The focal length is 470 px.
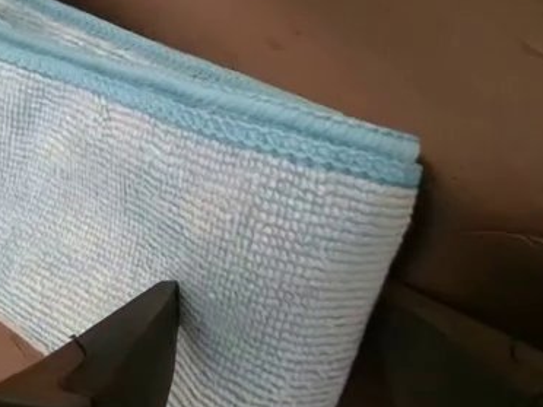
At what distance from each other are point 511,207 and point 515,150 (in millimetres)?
12

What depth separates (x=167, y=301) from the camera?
9.0 cm

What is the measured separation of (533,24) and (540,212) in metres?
0.038

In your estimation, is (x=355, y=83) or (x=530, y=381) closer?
(x=530, y=381)

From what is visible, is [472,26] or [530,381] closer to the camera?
[530,381]

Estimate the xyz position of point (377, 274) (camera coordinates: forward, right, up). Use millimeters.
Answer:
(103, 22, -15)

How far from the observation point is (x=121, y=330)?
0.074 m

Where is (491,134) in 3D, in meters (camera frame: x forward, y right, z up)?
(0.103, 0.045, 0.014)

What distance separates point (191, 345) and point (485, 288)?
0.211ft

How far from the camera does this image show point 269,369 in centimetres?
10.1

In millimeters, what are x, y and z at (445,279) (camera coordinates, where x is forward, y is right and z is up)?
(104, 37, -16)

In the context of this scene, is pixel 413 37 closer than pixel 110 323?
No

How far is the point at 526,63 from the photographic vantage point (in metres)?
0.101

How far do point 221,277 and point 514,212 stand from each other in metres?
0.063

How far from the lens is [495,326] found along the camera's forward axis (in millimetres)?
100

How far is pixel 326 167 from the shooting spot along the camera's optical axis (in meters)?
0.098

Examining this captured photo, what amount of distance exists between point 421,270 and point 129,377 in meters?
0.067

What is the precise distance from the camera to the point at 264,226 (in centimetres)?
10.0

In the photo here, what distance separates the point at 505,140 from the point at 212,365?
3.11 inches

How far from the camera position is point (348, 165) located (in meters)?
0.098

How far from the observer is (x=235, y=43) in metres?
0.123
